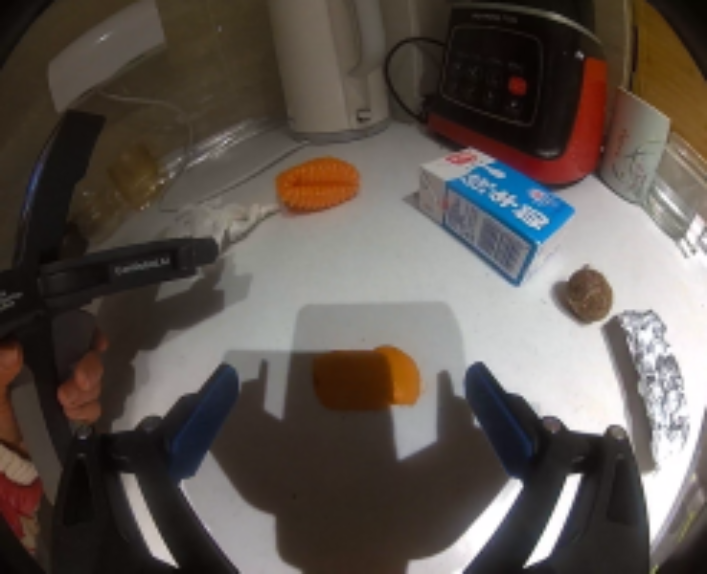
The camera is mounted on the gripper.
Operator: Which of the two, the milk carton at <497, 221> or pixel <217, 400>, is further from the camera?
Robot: the milk carton at <497, 221>
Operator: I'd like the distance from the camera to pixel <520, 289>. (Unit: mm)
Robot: 158 mm
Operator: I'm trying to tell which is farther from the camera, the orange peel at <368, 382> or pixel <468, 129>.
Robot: pixel <468, 129>
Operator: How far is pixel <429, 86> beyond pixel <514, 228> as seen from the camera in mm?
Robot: 176 mm
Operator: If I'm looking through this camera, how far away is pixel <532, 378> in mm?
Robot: 122 mm
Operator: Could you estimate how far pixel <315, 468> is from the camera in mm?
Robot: 111 mm
